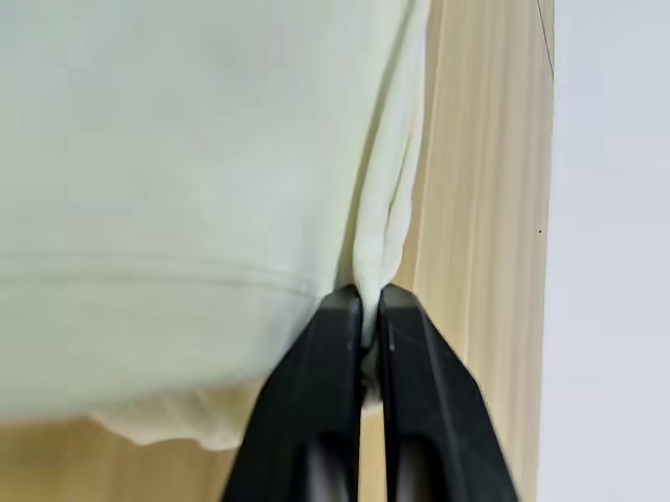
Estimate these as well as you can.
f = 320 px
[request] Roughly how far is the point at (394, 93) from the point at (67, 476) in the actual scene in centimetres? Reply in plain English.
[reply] The distance of the point at (394, 93) from the point at (67, 476) is about 17.0 cm.
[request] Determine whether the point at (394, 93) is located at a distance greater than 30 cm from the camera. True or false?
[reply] false
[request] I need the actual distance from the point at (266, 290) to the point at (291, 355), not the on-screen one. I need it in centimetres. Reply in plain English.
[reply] The distance separating the point at (266, 290) and the point at (291, 355) is roughly 2.5 cm.
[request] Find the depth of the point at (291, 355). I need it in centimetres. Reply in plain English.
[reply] The point at (291, 355) appears at a camera distance of 6.4 cm.
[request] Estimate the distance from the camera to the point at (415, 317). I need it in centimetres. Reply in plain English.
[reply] Along the camera's viewing axis, the point at (415, 317) is 7.2 cm out.
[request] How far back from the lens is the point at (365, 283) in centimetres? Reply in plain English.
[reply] From the viewpoint of this photo, the point at (365, 283) is 8.3 cm away.
